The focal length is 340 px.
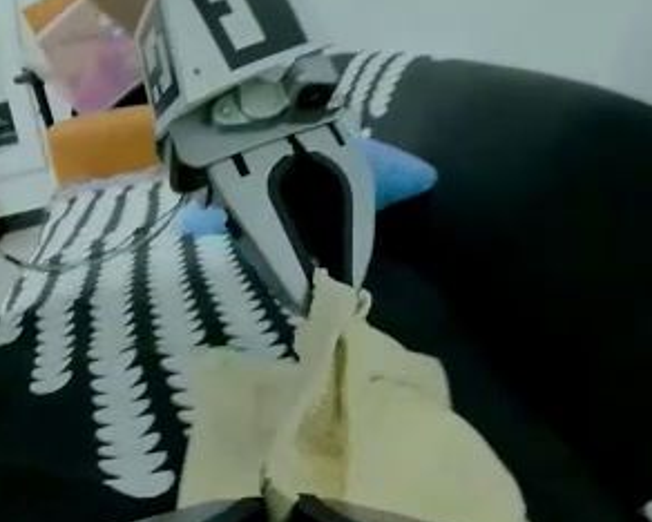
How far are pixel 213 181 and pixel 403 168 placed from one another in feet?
1.060

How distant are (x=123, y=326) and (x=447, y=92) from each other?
48.7 centimetres

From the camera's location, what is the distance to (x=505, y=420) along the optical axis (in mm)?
259

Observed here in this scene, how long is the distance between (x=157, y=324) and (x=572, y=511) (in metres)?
0.395

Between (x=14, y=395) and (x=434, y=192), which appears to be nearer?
(x=14, y=395)

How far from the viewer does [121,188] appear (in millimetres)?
632

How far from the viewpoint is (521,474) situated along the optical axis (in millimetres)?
213

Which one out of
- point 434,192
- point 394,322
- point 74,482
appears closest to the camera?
point 74,482

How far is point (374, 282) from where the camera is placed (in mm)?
396

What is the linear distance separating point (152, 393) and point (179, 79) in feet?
0.725

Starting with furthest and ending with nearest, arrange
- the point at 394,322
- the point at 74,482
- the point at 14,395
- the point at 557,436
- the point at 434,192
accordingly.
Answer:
1. the point at 434,192
2. the point at 394,322
3. the point at 557,436
4. the point at 14,395
5. the point at 74,482

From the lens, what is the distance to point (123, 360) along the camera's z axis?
0.838 ft

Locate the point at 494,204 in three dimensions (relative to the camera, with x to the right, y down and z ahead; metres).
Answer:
(0.186, -0.067, 0.366)

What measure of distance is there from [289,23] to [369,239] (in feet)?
0.400

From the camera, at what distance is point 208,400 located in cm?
23.0

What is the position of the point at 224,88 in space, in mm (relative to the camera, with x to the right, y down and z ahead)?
(-42, -77, 140)

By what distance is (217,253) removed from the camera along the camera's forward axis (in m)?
0.421

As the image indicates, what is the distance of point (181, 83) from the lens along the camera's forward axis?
0.133 metres

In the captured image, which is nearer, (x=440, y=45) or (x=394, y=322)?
(x=394, y=322)

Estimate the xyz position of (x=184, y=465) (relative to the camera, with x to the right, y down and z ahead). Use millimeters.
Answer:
(-94, 135, 184)

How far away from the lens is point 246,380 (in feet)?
0.829

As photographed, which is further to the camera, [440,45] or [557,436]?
[440,45]
